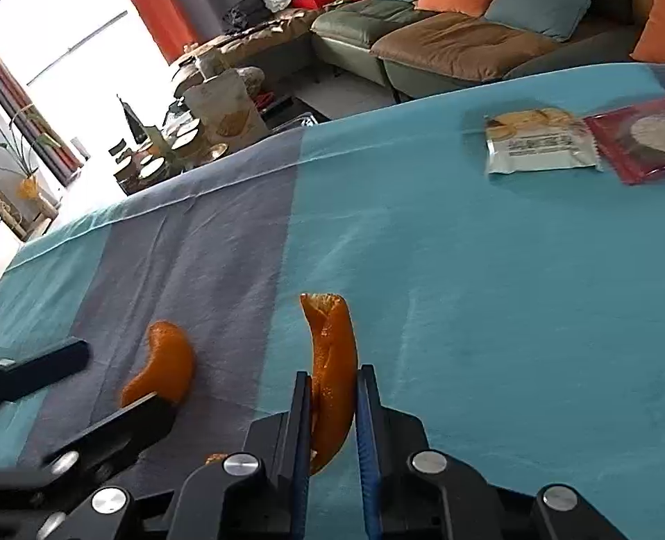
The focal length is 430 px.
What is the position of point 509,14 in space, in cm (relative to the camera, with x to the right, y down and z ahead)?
(58.8, -85.7, 114.8)

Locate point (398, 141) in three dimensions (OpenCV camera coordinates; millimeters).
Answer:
(40, -78, 251)

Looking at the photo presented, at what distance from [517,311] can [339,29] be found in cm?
192.7

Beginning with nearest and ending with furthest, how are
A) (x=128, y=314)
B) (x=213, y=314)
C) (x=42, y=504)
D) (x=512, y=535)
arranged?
1. (x=512, y=535)
2. (x=42, y=504)
3. (x=213, y=314)
4. (x=128, y=314)

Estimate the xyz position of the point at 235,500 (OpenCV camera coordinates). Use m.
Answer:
(-0.017, 0.041, 0.067)

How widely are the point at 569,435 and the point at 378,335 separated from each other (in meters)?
0.08

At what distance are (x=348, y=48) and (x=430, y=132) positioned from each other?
1.73 meters

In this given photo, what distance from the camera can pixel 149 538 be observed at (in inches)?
2.36

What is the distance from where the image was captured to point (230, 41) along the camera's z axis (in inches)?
88.47

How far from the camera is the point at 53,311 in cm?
27.8

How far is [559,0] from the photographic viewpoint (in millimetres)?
978

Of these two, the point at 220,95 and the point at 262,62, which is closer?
the point at 220,95

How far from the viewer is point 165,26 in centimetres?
287.8

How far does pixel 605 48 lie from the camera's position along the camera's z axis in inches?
33.76

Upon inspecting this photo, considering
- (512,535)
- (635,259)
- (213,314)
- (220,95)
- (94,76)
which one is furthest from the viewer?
(94,76)

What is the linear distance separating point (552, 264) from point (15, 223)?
11.269ft

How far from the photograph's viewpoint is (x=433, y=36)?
4.109ft

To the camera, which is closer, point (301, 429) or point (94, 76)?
point (301, 429)

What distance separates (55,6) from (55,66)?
568 millimetres

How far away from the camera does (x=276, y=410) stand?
16.4cm

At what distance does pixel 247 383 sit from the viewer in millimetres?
177

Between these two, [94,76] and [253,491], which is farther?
[94,76]

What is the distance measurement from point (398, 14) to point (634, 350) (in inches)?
71.56
